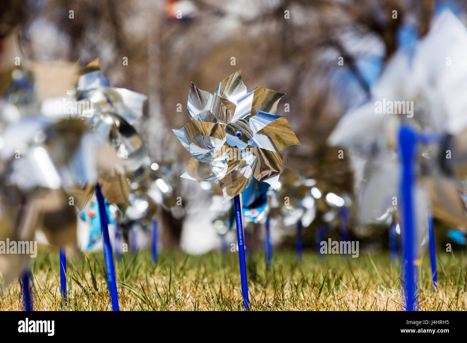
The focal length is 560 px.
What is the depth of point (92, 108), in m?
0.713
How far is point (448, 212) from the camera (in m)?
0.596
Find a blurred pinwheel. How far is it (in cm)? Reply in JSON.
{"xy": [113, 129], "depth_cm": 72.7}
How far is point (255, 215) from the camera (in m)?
0.837
